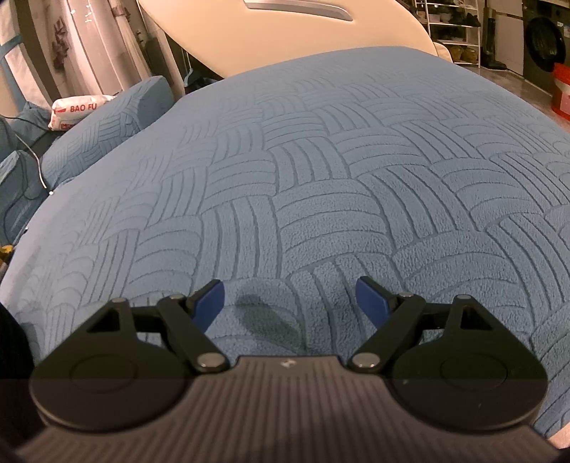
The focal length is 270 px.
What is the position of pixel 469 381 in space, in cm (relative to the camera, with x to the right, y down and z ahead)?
(4.1, 3.4, 4.4)

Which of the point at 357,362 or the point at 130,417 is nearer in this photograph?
the point at 130,417

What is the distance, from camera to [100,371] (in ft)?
0.15

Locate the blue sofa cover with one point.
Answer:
(355, 177)

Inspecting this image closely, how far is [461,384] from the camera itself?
0.04 meters

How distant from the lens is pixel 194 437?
3.6cm

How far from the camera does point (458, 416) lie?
0.04 m

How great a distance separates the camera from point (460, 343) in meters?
0.06

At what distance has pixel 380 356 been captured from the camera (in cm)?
6.1

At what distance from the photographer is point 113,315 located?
76 millimetres

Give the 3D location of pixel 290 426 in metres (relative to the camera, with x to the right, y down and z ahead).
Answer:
(0.000, 0.036, 0.040)

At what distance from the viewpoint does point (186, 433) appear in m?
0.04

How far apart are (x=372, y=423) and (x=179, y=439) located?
1.44 inches

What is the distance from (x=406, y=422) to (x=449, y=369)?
0.064 feet

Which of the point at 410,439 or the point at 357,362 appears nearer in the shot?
the point at 410,439
